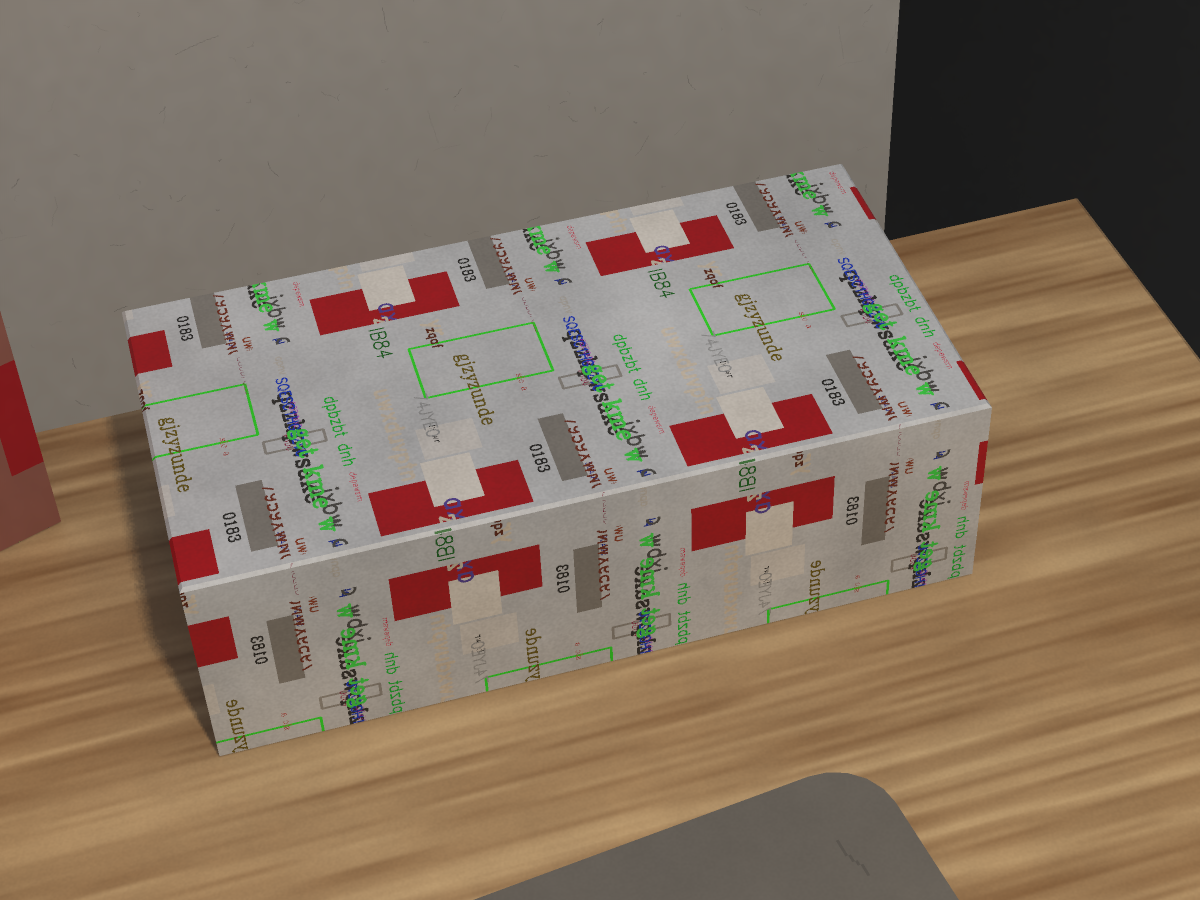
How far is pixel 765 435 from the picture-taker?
0.495 meters

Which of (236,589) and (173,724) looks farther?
(173,724)

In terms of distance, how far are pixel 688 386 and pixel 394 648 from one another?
8.9 cm

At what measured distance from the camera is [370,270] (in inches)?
21.30

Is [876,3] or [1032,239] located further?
[876,3]

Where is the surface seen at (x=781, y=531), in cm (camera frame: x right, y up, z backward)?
(4.1, -1.9, -50.8)

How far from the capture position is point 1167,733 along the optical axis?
19.77 inches

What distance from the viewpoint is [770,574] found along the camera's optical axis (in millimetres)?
517

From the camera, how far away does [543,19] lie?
2.409 ft

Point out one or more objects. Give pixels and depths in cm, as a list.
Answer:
- box (551,451): 49.4 cm

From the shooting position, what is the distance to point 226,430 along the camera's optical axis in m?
0.502

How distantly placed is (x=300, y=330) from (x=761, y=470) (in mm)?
116

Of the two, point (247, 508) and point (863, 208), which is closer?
point (247, 508)

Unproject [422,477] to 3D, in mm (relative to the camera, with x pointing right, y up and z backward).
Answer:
(-39, -6, -489)

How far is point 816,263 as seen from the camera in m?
0.537

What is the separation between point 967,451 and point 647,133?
0.985ft

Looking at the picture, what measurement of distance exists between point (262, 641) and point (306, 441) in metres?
0.046

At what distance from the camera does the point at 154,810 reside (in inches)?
19.55
